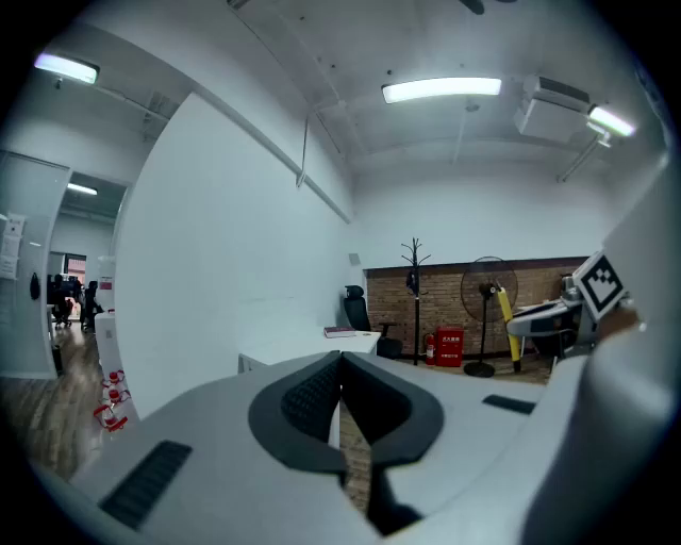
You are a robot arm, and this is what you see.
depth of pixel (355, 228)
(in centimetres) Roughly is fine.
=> 257 centimetres
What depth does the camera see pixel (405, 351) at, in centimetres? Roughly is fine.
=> 234 centimetres
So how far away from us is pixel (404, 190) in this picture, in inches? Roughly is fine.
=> 96 inches
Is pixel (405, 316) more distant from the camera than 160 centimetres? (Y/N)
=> Y
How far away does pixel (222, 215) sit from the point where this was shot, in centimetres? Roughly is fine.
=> 73 centimetres
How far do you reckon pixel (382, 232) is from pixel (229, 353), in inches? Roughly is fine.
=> 96 inches
